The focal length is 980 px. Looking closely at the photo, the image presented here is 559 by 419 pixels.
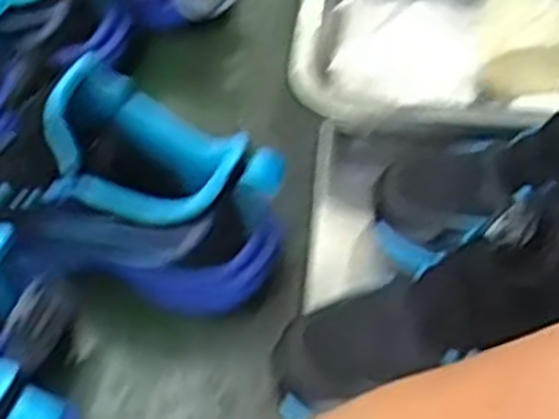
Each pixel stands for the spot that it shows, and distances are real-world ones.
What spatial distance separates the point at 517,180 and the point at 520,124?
56 millimetres

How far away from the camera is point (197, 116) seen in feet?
2.410

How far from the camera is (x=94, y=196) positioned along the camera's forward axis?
514 millimetres

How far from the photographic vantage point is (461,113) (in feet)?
1.823

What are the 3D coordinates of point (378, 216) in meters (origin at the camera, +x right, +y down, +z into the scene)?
(0.055, 0.004, 0.542)

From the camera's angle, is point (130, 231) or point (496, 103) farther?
point (496, 103)

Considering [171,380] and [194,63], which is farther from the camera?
[194,63]

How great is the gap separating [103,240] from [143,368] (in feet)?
0.285

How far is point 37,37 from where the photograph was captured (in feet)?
2.139

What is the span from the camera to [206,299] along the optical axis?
0.563 metres

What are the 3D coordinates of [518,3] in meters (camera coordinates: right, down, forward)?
(0.149, -0.129, 0.596)

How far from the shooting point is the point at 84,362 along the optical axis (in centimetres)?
58.3

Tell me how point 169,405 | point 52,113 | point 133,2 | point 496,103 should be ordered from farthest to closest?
point 133,2 → point 496,103 → point 169,405 → point 52,113

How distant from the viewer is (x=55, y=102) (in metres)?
0.486

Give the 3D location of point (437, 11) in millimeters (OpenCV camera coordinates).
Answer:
(105, -132, 635)

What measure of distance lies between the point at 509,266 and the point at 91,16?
37.8cm

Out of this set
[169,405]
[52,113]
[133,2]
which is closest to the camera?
[52,113]

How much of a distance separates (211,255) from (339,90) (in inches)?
5.24

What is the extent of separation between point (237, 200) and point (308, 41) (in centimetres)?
13.3

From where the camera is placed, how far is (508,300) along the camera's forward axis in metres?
0.424

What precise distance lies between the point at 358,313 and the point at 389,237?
0.075 metres

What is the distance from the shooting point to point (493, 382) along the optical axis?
10.02 inches

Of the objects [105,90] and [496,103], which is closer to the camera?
[105,90]
